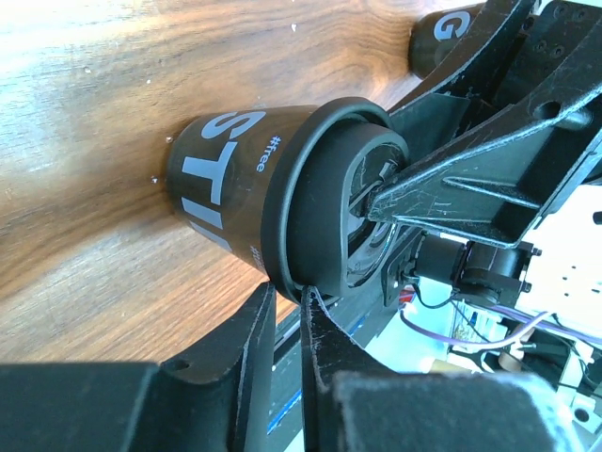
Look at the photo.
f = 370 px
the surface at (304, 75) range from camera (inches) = 10.2
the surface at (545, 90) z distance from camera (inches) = 5.8
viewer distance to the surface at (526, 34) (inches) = 7.0
